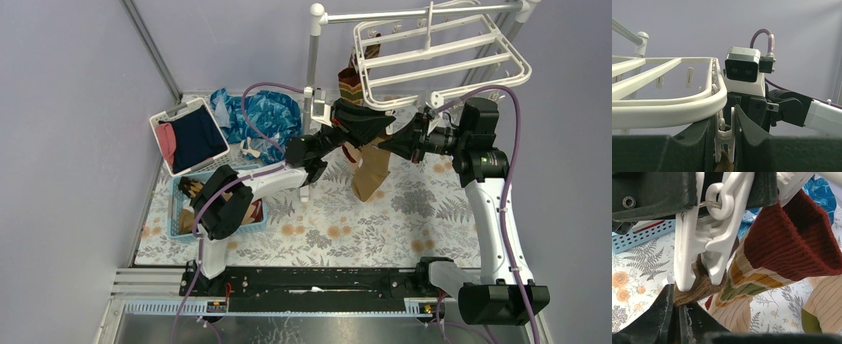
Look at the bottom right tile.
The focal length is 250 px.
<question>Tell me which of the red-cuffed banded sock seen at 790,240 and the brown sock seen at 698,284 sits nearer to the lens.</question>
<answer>Should be the brown sock.</answer>
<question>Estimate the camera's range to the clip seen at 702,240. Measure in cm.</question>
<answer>It's about 8.7 cm away.</answer>
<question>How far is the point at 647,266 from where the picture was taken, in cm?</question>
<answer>It's about 54.9 cm away.</answer>
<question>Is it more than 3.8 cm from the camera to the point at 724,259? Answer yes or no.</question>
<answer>yes</answer>
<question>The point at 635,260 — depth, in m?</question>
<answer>It's 0.555 m away.</answer>
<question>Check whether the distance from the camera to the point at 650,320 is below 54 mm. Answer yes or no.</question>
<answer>no</answer>
